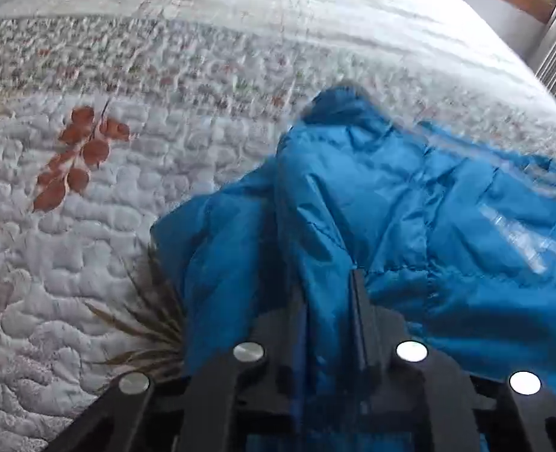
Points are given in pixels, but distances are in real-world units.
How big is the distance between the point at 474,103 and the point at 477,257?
31.2cm

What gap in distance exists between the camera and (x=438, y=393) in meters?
0.063

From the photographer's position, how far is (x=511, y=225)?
7.54 inches

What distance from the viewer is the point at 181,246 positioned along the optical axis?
0.169 m

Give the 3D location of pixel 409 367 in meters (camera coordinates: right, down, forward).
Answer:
(0.027, 0.031, 0.072)

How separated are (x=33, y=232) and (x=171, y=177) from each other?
0.321 feet

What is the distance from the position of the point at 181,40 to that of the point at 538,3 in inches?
81.04

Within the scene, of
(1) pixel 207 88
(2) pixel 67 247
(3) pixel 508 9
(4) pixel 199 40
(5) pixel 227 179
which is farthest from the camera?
(3) pixel 508 9

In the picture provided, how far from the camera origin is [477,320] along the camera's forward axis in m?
0.145

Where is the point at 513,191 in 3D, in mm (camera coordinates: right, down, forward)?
(161, -21, 218)

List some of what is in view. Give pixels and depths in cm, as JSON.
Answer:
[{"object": "blue puffer jacket", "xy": [477, 231], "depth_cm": 17.7}, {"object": "white quilt", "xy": [25, 171], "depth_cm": 21.0}]

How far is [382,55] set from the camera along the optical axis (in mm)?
420

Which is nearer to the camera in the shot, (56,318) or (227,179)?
(56,318)

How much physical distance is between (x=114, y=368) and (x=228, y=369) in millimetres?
114

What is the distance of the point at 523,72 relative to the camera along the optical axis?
569mm

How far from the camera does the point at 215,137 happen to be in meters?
0.265

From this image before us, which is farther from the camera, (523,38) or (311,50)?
(523,38)

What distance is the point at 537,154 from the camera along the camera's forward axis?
1.058 ft
